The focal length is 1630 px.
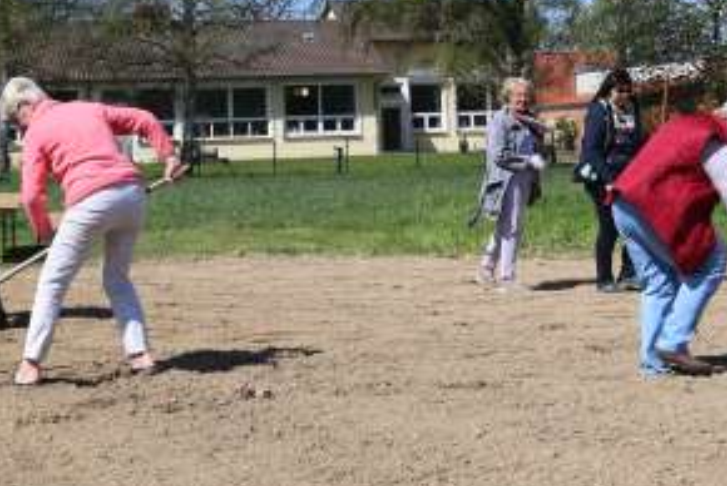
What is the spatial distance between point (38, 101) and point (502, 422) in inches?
128

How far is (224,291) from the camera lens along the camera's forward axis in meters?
14.2

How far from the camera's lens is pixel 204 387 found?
8.79 m

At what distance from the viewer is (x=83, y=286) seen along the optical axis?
571 inches

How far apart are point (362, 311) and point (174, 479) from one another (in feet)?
17.8

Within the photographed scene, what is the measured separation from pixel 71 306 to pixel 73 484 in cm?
610

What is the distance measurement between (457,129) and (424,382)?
6293 centimetres

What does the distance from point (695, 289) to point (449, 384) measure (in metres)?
1.40

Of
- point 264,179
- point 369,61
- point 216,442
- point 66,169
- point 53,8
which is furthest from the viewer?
point 369,61

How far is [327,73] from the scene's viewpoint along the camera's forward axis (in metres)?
67.8

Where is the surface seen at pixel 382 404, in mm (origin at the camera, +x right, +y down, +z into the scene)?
(97, 799, 8159)

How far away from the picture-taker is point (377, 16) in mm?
51316

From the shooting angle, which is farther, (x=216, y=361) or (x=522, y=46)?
(x=522, y=46)

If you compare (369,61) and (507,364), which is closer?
(507,364)

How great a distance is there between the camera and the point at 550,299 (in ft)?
42.2

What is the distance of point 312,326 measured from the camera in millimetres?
11395

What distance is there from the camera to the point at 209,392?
8.64 m

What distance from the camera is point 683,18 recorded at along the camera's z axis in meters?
50.0

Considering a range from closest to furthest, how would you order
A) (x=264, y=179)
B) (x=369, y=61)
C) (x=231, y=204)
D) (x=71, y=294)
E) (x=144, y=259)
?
(x=71, y=294)
(x=144, y=259)
(x=231, y=204)
(x=264, y=179)
(x=369, y=61)

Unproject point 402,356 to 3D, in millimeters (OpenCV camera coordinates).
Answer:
(231, 667, 9624)

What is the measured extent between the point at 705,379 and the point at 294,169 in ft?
152

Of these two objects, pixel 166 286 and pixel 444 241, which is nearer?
pixel 166 286

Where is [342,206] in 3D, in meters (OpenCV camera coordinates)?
(-0.33, -0.58, 25.98)
